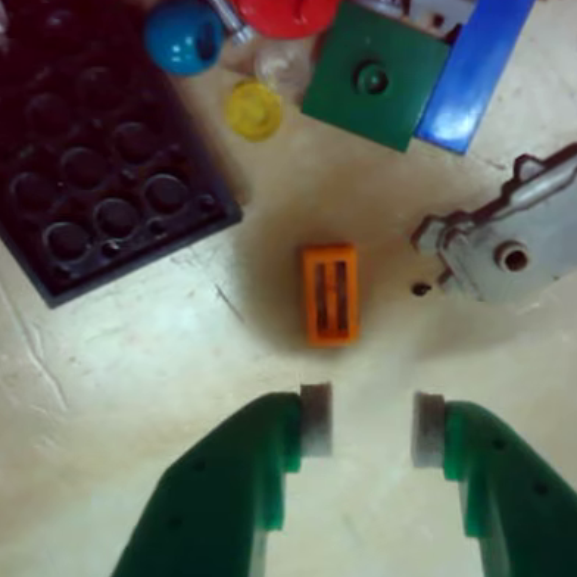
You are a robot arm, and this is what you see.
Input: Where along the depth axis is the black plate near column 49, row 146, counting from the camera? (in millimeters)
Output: It's about 104 millimeters away.
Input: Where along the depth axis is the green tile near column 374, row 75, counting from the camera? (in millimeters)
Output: It's about 98 millimeters away.
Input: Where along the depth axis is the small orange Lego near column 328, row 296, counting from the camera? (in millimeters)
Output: It's about 112 millimeters away.
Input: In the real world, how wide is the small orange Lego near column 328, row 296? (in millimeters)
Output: Close to 12 millimeters.
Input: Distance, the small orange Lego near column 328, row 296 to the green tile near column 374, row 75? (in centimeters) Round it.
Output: Straight line: 5 centimeters.
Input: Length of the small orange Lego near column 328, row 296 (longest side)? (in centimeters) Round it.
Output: Approximately 2 centimeters.
